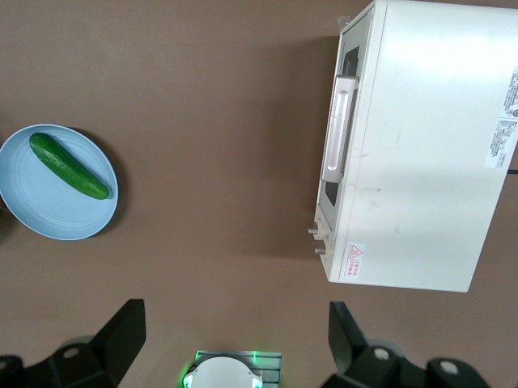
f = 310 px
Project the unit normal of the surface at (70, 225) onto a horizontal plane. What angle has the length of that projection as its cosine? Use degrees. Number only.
69
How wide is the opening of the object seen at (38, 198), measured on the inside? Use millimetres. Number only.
201
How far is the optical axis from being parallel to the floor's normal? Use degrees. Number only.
17
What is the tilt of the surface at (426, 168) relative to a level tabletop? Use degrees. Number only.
1
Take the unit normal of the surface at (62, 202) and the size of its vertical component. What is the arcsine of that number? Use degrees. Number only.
89
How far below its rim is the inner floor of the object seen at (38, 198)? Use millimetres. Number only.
21
